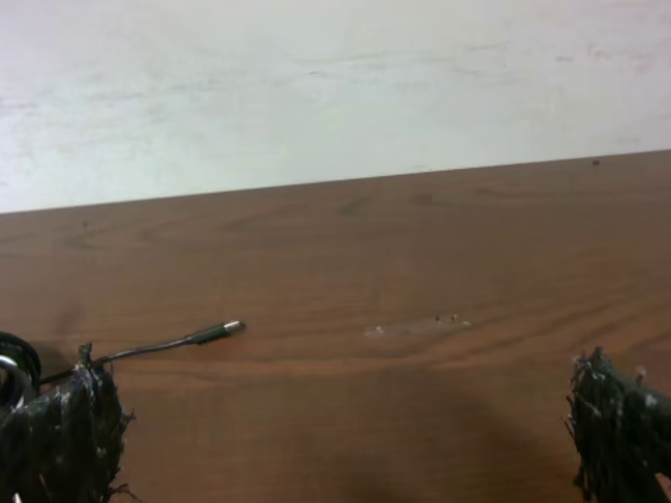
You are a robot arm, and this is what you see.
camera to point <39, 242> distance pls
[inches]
22.3 in
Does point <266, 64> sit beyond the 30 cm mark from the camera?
Yes
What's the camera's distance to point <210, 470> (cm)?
27.1 cm
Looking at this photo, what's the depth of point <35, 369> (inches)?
12.4 in
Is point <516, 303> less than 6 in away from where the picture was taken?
No
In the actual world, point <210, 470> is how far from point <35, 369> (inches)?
5.9 in
